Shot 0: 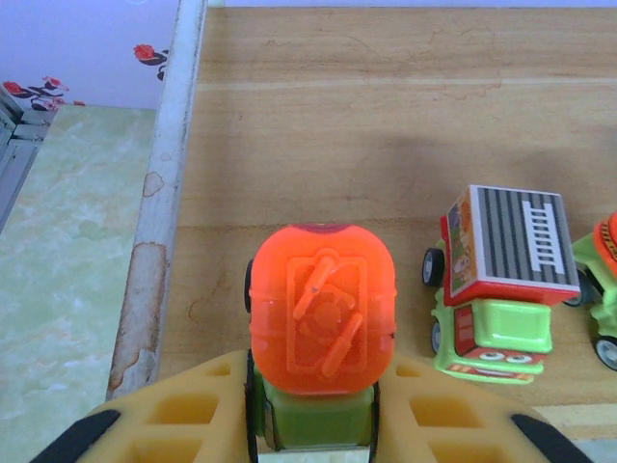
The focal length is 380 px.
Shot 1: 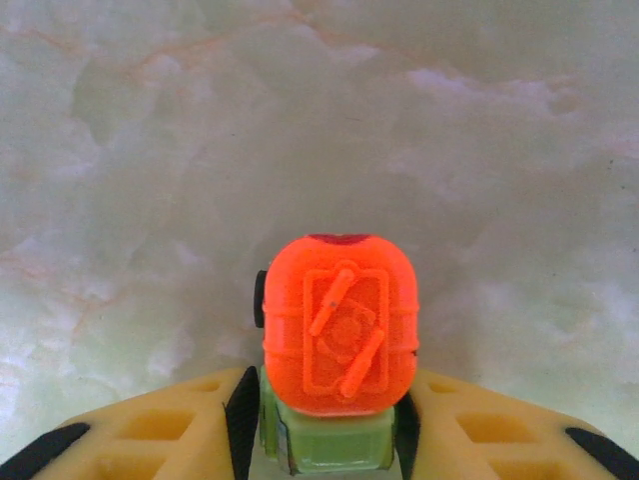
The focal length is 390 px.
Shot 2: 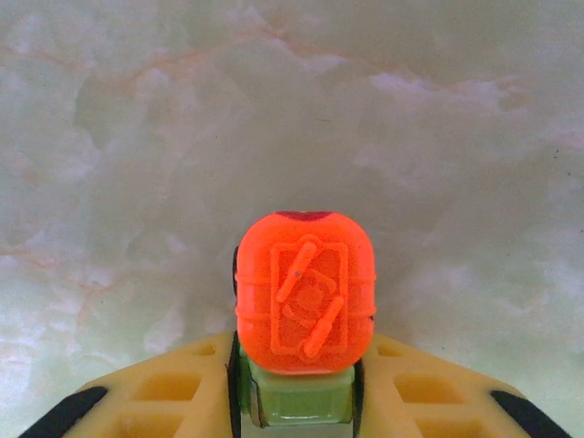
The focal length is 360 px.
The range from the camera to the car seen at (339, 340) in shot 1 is 0.060m.
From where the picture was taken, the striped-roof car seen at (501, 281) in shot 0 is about 0.094m away.
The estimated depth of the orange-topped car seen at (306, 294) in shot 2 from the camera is 0.061m.
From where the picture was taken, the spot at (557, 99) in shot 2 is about 0.095m away.
